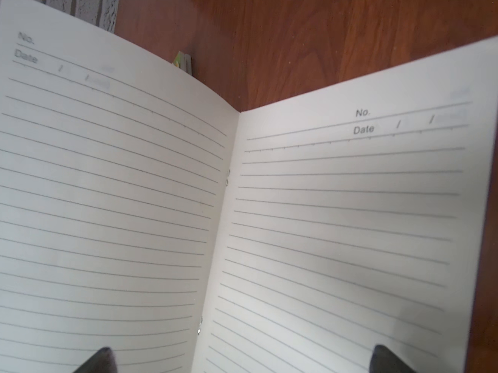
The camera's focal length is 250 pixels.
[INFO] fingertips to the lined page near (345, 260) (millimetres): 63
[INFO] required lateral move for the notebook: left
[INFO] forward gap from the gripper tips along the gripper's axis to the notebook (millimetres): 101
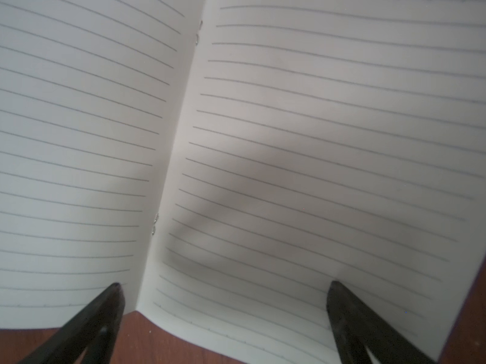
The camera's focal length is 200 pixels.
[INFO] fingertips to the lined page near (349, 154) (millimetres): 80
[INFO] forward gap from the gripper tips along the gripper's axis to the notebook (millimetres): 40
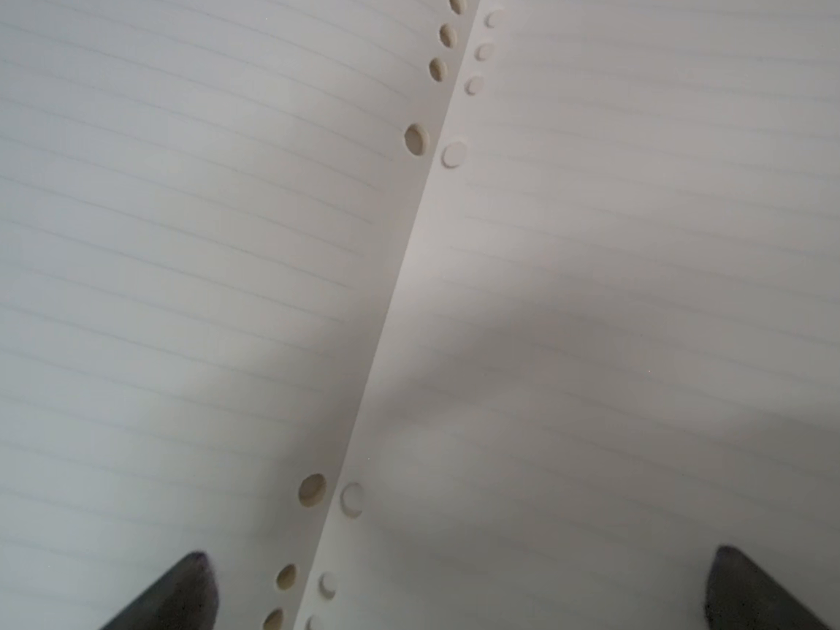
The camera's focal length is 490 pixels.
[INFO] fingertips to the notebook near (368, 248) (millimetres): 74
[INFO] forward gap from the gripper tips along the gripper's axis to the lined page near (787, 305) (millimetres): 28
